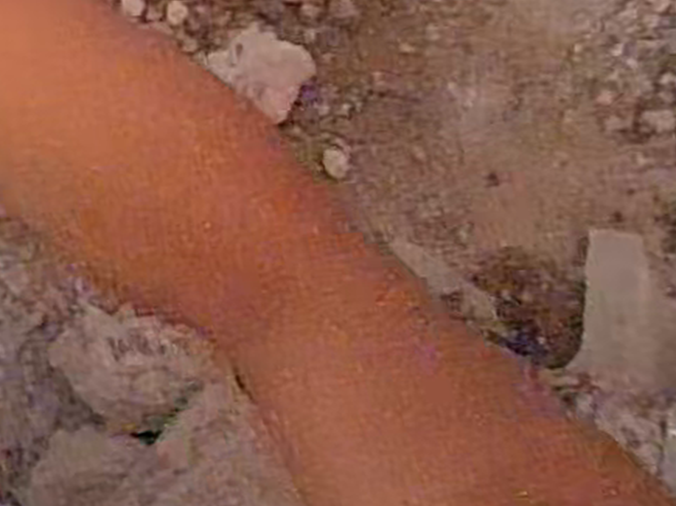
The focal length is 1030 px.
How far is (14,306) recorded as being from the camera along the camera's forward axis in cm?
71.2

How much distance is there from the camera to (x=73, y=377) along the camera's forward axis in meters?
0.69

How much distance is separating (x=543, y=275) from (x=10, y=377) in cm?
37.3

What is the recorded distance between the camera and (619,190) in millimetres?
734

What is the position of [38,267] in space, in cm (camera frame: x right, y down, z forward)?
(-20.8, 1.0, 71.4)

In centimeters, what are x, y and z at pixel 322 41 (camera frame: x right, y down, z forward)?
(-1.2, -15.5, 74.9)

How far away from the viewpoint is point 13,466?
689 millimetres

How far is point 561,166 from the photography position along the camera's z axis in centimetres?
73.8

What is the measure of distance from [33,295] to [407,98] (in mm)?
298

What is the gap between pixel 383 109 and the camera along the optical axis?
0.74m

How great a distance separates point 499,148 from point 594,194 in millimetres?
74

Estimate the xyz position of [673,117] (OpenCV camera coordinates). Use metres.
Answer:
(0.242, -0.098, 0.748)

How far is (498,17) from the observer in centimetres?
75.1

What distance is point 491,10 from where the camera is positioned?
0.75 metres

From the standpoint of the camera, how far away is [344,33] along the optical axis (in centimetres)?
74.9

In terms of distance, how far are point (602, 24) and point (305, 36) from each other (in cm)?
21.8

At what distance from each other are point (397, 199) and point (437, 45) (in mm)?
118

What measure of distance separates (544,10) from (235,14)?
0.23 m
